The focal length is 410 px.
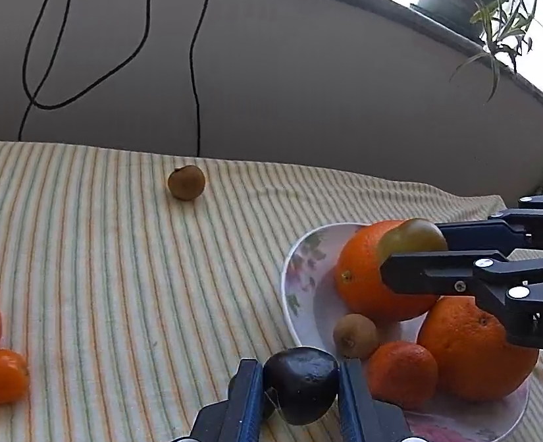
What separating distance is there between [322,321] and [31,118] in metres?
0.390

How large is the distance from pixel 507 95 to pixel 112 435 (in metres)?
0.725

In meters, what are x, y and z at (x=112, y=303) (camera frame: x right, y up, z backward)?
(-0.087, -0.042, -0.204)

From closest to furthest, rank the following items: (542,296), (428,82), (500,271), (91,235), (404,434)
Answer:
(404,434) → (542,296) → (500,271) → (91,235) → (428,82)

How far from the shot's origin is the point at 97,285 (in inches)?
8.26

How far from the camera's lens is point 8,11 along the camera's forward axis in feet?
1.031

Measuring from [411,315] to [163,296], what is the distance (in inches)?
5.72

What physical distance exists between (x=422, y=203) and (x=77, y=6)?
425 mm

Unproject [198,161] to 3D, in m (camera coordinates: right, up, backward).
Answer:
(-0.063, 0.051, -0.341)

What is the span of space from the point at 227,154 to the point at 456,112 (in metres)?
0.369

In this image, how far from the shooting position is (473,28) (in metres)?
0.536

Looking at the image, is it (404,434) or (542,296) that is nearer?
(404,434)

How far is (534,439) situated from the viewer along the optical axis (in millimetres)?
205

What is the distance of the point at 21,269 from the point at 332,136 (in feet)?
1.459

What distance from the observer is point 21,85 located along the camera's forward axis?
36.2 centimetres

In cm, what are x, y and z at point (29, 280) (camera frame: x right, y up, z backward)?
(-13.5, -2.9, -19.5)

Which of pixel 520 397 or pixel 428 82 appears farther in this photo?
pixel 428 82

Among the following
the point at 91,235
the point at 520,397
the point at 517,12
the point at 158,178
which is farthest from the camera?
the point at 517,12

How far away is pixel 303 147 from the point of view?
55.2 centimetres

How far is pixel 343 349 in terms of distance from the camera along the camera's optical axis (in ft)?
0.699

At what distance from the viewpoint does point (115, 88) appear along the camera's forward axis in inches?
16.33

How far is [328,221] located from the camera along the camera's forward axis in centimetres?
33.6

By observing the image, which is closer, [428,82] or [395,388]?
[395,388]
